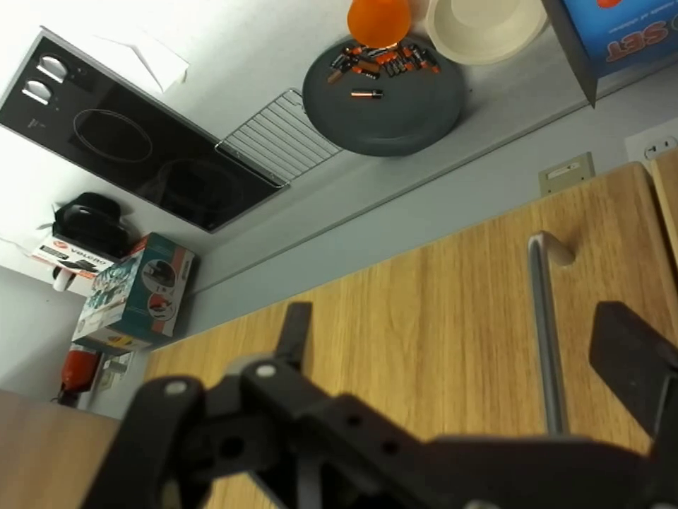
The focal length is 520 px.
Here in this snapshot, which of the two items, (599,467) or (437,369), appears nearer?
(599,467)

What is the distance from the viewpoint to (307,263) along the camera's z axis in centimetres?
104.6

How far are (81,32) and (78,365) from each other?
1081 millimetres

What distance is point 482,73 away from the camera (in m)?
0.799

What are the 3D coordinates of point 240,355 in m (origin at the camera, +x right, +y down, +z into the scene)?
(-0.073, 0.075, 0.386)

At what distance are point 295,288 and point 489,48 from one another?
22.28 inches

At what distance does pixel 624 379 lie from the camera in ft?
0.454

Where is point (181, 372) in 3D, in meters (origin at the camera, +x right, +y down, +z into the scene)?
(-0.135, 0.100, 0.445)

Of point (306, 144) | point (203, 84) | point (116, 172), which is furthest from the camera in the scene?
point (116, 172)

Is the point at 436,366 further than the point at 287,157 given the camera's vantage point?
No

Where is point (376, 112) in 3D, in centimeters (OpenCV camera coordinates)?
(6.3, -23.9, 86.7)

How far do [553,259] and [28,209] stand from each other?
53.42 inches

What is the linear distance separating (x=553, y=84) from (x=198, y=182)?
2.326 feet

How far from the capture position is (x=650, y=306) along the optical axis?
19.1 centimetres

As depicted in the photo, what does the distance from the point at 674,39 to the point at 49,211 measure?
4.256 ft

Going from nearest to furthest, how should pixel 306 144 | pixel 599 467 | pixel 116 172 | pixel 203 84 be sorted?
pixel 599 467 → pixel 203 84 → pixel 306 144 → pixel 116 172

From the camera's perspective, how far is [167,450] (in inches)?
3.57

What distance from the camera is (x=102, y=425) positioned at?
1.551 feet

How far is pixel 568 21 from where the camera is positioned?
51.5 cm

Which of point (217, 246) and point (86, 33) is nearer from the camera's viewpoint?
point (86, 33)

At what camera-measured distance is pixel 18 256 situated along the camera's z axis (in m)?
1.503

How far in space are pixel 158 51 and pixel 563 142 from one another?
625 mm

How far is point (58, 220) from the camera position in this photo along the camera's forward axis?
1239 millimetres
